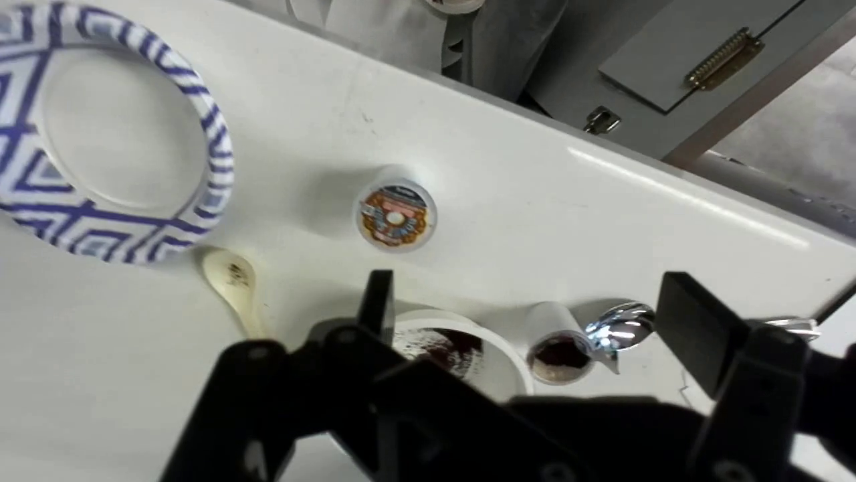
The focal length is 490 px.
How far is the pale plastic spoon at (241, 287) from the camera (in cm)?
37.4
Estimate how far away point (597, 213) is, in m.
0.35
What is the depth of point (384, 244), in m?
0.31
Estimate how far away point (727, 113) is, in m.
0.36
